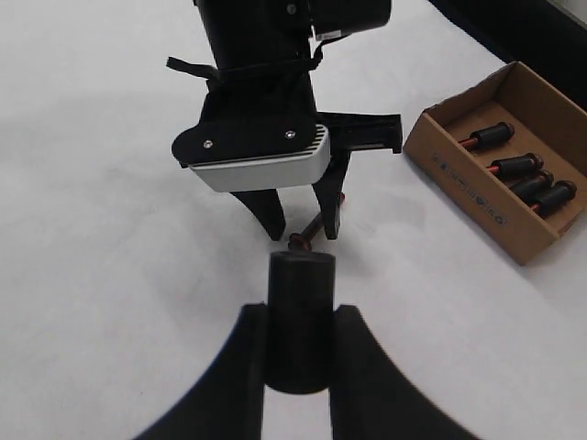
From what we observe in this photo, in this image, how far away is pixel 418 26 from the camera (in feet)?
1.713

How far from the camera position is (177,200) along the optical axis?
350 mm

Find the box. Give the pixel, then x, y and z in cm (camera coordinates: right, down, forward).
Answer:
[477, 197], at (14.8, -0.2, 37.1)

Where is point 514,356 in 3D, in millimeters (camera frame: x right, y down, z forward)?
(154, 111, 321)

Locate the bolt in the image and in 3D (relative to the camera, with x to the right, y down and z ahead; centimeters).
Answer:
(305, 236), at (0.6, 2.8, 33.8)

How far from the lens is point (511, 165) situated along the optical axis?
0.408 meters

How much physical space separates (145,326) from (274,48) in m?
0.199

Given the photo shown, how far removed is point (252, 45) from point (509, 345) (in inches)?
10.71

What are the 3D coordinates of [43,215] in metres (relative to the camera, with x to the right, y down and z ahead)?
(-0.187, 0.011, 0.332)

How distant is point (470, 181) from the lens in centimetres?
36.9

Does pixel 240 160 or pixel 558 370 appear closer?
pixel 240 160

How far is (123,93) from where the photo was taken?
1.320 ft

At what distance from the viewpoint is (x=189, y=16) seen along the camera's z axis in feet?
1.543

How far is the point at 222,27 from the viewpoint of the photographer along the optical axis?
0.705ft

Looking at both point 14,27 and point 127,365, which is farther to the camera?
point 14,27

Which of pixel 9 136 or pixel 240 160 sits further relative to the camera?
pixel 9 136

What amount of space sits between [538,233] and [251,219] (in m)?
0.217

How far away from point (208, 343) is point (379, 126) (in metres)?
0.182

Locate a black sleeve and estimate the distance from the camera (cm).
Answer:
(298,311), 11.1 cm

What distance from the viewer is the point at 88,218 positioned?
335mm
